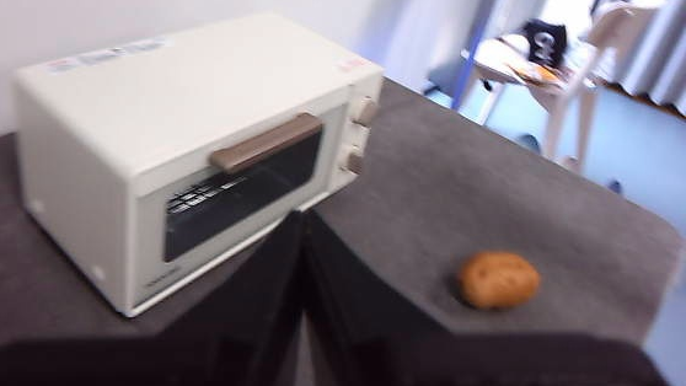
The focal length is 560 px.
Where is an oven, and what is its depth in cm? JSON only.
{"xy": [196, 145], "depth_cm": 49.1}
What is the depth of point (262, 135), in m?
0.55
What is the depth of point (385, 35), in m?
1.49
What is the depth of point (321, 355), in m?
0.10
